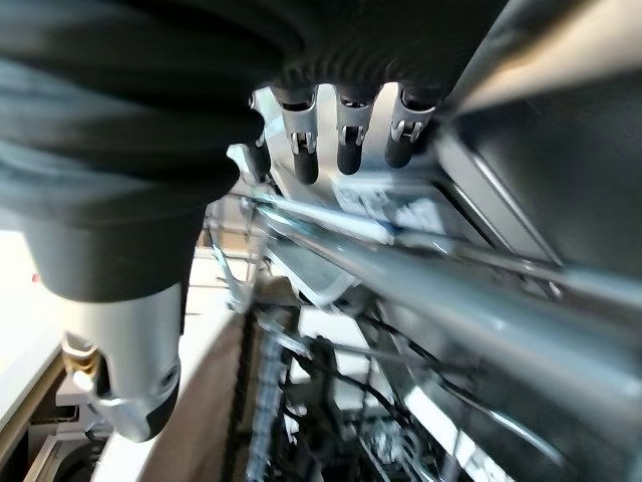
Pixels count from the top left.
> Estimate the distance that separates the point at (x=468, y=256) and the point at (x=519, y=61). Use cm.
roughly 6.8 centimeters
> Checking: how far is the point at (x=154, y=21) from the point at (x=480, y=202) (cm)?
roughly 10.9 centimeters
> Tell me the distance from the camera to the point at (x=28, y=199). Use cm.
roughly 4.2 centimeters
